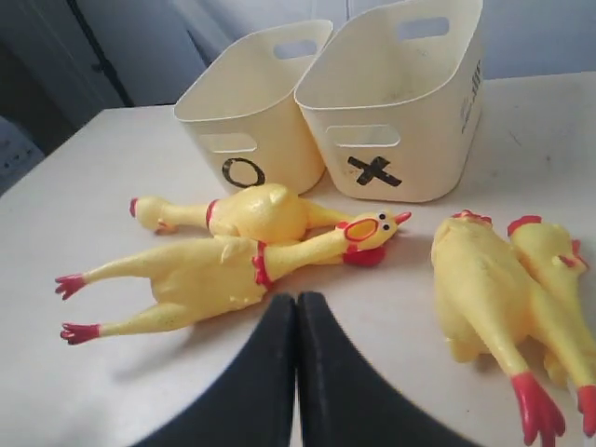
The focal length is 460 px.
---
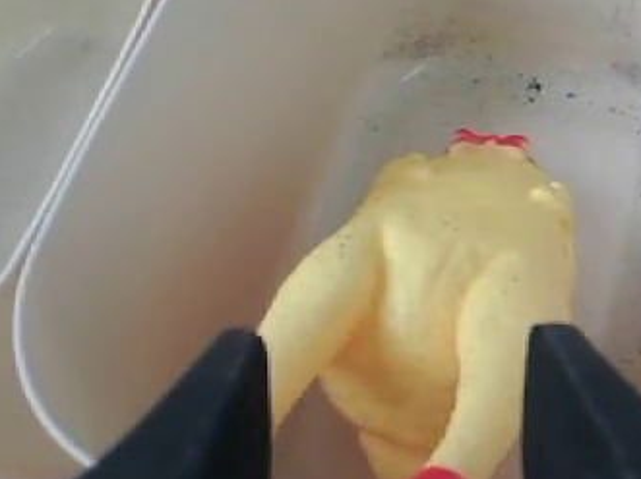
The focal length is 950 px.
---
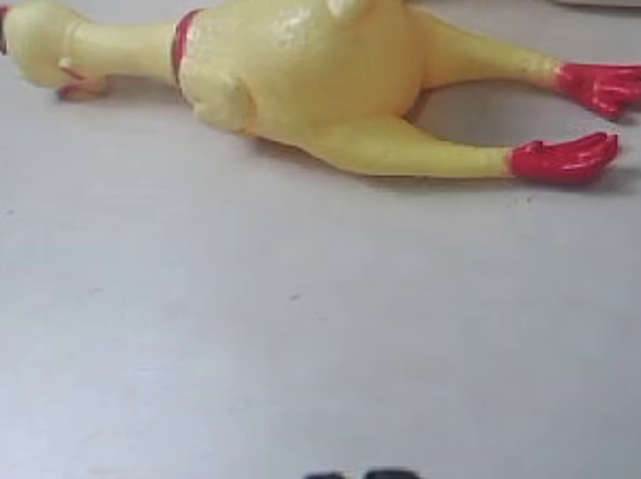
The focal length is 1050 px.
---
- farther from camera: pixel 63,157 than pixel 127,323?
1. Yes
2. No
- 1
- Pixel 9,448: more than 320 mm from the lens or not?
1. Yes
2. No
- 1
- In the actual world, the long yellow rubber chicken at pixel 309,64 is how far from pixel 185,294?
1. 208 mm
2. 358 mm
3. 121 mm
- 3
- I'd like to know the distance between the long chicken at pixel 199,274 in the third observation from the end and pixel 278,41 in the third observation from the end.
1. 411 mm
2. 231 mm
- 1
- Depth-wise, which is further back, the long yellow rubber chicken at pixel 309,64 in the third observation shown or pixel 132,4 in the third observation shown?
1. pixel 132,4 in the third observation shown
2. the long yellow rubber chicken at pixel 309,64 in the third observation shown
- 1
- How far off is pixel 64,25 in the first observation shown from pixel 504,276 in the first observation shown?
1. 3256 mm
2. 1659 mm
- 2
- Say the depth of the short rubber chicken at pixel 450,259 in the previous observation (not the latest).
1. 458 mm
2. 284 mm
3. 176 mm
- 2
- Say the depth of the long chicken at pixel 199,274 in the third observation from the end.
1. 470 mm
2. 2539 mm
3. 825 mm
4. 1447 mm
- 1
